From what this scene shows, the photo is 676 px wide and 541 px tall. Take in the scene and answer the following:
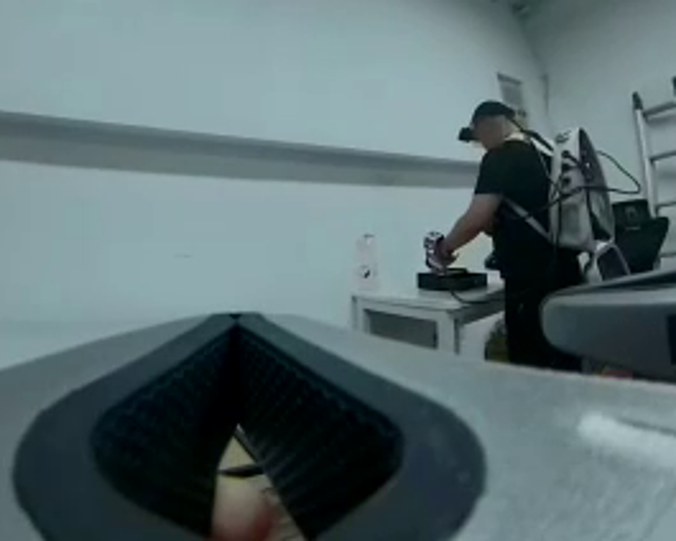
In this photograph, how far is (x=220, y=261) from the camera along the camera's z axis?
1536 millimetres

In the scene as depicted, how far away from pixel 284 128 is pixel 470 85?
61.81 inches

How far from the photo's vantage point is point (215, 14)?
128.2cm

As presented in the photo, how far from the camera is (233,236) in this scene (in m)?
1.560

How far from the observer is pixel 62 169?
110.2 cm

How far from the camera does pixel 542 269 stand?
145.6 centimetres

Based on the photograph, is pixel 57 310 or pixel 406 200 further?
pixel 406 200

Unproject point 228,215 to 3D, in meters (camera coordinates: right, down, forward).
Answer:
(-0.440, -0.210, 1.536)

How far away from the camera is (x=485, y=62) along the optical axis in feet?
8.457

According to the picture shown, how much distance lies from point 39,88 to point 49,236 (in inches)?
20.83

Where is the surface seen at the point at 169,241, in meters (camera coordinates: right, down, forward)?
(-0.629, -0.085, 1.393)

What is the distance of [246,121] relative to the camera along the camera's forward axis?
142.3 centimetres

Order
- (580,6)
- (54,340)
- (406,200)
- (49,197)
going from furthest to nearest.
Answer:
(580,6)
(406,200)
(49,197)
(54,340)

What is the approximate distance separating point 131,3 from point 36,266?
3.499 feet

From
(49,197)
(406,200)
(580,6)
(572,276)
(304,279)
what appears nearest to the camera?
(49,197)

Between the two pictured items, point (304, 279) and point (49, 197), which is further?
point (304, 279)

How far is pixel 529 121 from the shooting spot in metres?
2.933

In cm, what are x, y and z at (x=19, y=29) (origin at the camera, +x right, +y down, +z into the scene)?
(-107.1, -75.0, 82.3)

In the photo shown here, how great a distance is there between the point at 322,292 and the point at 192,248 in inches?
26.05

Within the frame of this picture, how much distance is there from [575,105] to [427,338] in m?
2.310

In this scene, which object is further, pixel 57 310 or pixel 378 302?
pixel 378 302

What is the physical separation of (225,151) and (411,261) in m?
1.216

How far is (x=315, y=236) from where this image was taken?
1818 millimetres
